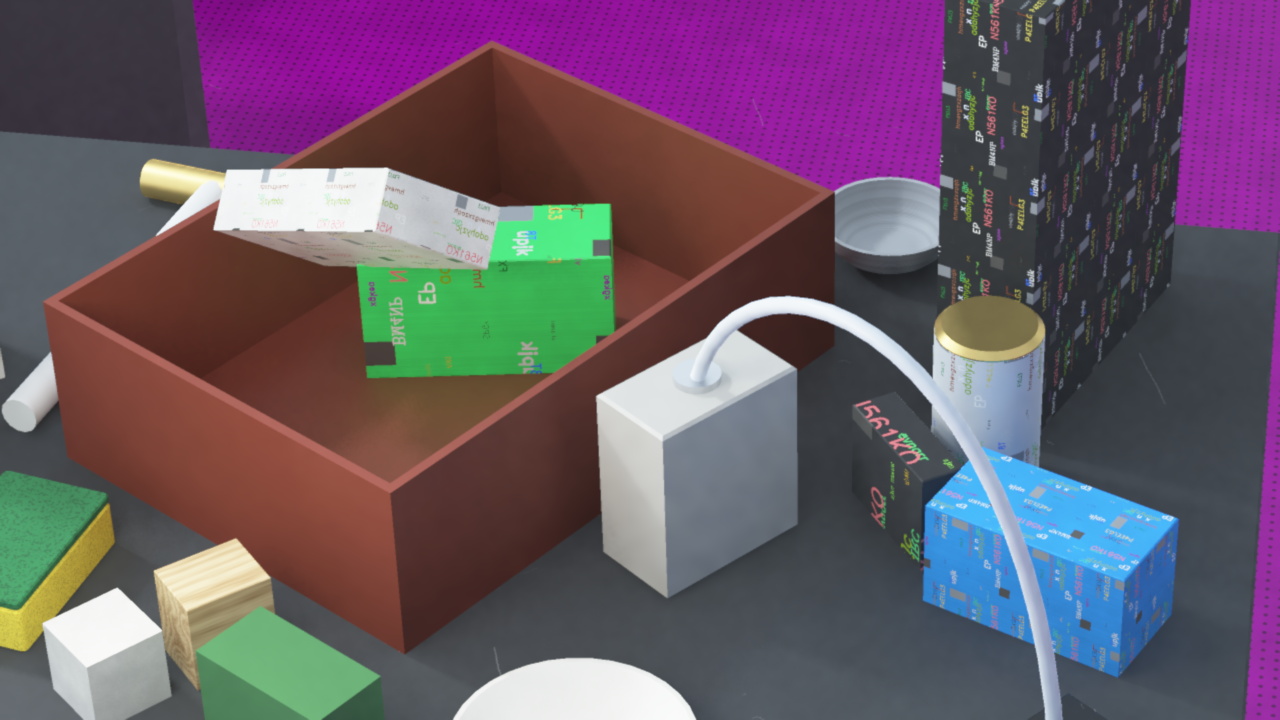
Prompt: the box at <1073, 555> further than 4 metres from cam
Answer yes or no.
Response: No

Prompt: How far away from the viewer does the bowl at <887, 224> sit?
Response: 2.37 metres

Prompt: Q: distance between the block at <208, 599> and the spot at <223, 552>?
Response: 0.04 metres

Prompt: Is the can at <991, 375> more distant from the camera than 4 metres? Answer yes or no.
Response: No

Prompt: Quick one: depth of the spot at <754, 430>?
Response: 2.05 metres

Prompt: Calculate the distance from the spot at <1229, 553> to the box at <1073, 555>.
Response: 0.16 metres

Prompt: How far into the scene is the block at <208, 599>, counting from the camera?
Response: 1.98 metres

